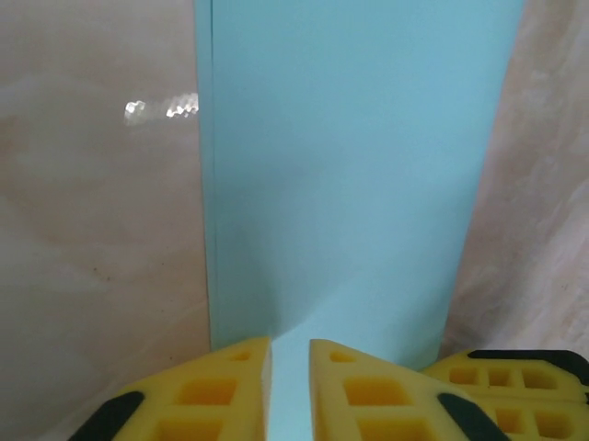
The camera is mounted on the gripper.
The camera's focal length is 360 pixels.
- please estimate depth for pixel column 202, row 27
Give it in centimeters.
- About 6.6 centimeters.
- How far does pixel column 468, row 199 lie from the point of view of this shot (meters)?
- About 0.132 meters.
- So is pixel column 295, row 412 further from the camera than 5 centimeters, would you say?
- yep
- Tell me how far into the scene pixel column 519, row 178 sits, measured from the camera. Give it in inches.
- I'd estimate 5.8 inches.
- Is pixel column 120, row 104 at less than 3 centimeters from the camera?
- nope
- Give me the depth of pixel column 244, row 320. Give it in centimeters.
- Close to 9.2 centimeters.
